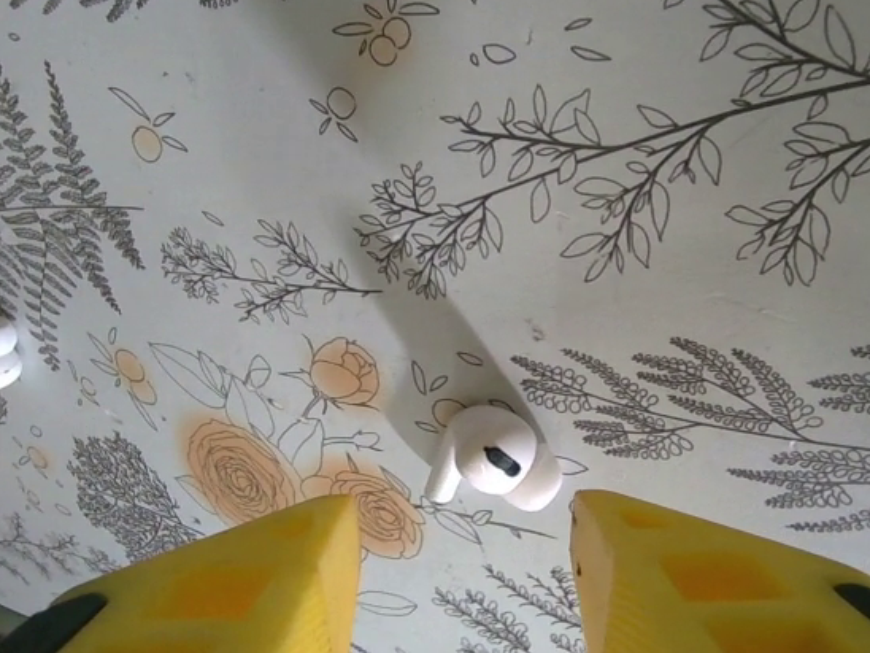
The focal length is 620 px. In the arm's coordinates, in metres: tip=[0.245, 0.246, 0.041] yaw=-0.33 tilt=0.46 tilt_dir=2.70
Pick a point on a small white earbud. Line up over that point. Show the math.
Small white earbud: pixel (491, 450)
Where the gripper would land: (530, 422)
Error right in the picture ≈ -0.006 m
Error up in the picture ≈ -0.005 m
Picture right, in the arm's axes = (cos(yaw), sin(yaw)) = (cos(-0.33), sin(-0.33)) = (0.946, -0.324)
Picture up, in the arm's axes = (-sin(yaw), cos(yaw)) = (0.324, 0.946)
Move = error right × picture right + error up × picture up = -0.006 × (0.946, -0.324) + (-0.005) × (0.324, 0.946) = (-0.007, -0.003) m
New position = tip + move = (0.245, 0.246) + (-0.007, -0.003) = (0.238, 0.243) m
Distance to move = √((-0.007)² + (-0.003)²) = 0.008 m
Lined up before moving (within 0.02 m)? 0.008 < 0.02, so yes
